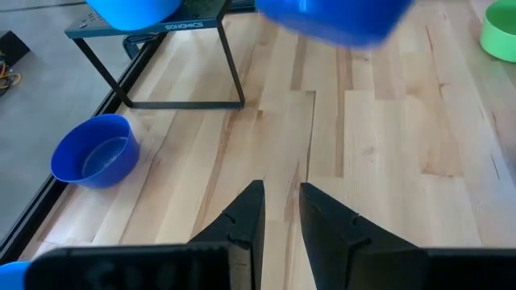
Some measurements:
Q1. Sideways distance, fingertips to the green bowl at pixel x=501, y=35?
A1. 32.2 centimeters to the right

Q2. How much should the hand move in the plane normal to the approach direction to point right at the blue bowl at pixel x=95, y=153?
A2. 27.7 centimeters to the left, 9.7 centimeters down

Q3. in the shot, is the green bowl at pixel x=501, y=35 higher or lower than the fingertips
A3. higher

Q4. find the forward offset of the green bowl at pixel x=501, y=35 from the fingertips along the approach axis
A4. 29.4 centimeters

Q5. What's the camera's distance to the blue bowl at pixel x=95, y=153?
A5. 41.9 centimeters

